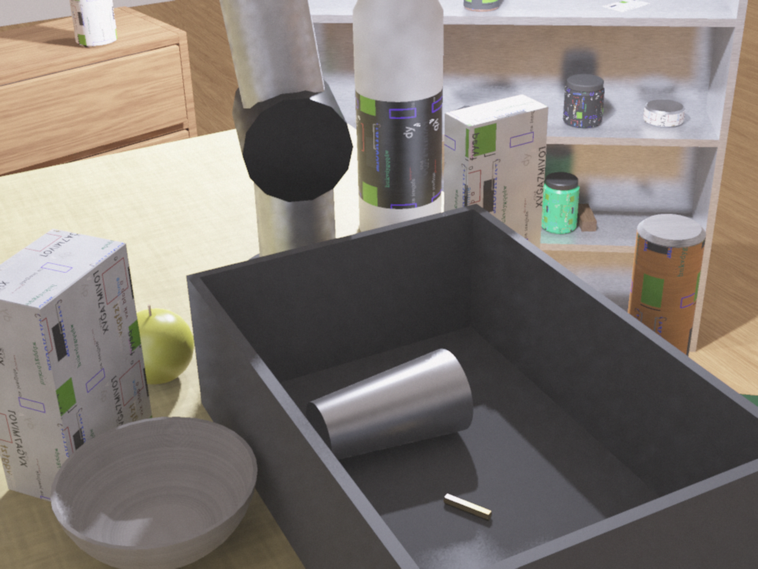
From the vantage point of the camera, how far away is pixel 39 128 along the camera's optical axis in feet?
6.053

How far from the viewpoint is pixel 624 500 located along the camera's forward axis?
78.0cm

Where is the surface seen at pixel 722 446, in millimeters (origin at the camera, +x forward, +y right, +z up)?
(706, 222, -105)

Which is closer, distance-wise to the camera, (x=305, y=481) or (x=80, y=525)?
(x=305, y=481)

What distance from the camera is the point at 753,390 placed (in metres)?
2.393

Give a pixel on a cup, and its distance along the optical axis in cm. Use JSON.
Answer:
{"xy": [395, 407], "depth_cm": 79.8}

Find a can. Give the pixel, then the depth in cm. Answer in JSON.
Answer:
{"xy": [667, 276], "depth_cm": 85.6}

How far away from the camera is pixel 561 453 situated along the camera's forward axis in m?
0.828

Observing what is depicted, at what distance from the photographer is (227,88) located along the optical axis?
4.142 meters

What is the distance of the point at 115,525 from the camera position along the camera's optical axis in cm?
76.5

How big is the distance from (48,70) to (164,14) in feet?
10.990

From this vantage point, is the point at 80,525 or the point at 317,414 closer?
the point at 80,525

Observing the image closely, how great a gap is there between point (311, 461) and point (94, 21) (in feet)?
4.608

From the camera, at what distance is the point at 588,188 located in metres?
2.538

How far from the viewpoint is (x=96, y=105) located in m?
1.897

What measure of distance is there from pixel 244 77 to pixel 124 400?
0.279 metres

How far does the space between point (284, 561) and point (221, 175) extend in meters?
0.650

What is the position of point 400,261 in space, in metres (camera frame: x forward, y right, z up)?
(0.918, 0.018, 0.020)

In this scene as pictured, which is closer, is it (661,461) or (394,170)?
(661,461)
